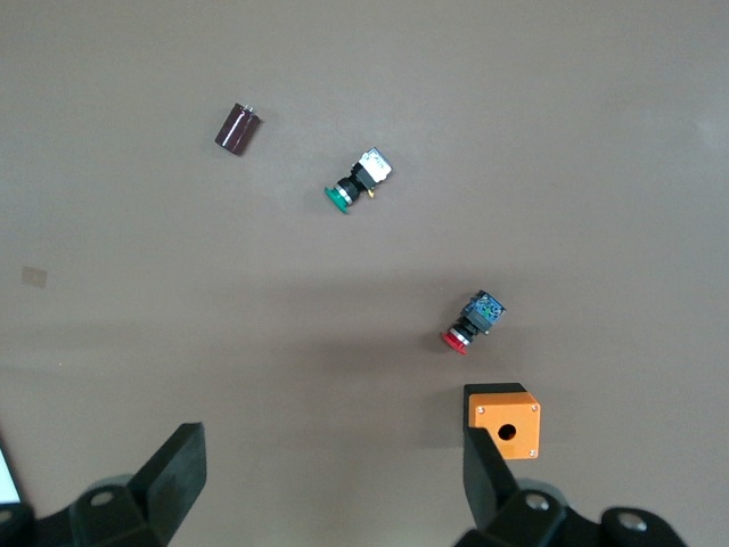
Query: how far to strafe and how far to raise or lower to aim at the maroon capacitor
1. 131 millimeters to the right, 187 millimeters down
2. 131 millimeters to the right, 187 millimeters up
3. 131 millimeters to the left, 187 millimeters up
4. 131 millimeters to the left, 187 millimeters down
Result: 3
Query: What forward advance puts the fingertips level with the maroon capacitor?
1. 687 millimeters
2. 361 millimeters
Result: 2
